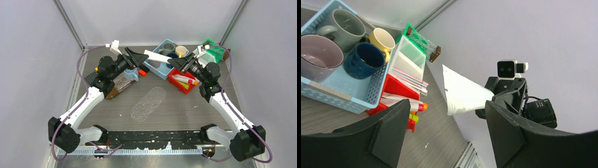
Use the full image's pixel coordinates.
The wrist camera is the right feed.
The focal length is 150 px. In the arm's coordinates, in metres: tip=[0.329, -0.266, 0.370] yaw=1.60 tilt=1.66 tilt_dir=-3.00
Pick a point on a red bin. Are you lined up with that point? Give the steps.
Red bin: pixel (397, 86)
Where the gripper would land if it went straight down: (446, 103)
Gap right in the image ≈ 0.070 m (measured in the arm's xy plane; from this camera angle, the point appears left of the landing spot)
Gap up in the image ≈ 0.280 m
Image right, in the arm's axes = (cos(yaw), sin(yaw)) = (cos(1.60), sin(1.60)) = (-0.029, 1.000)
Image up, in the arm's axes = (-sin(yaw), cos(yaw)) = (-1.000, -0.029)
Move = gap right × image right + gap up × image up = 0.070 × (-0.029, 1.000) + 0.280 × (-1.000, -0.029) = (-0.282, 0.062) m
Target = tip + move = (0.329, -0.266) + (-0.282, 0.062) = (0.047, -0.204) m
Distance to move = √((-0.282)² + 0.062²) = 0.289 m
Lined up (within 0.02 m)? 0.289 ≥ 0.02, so no
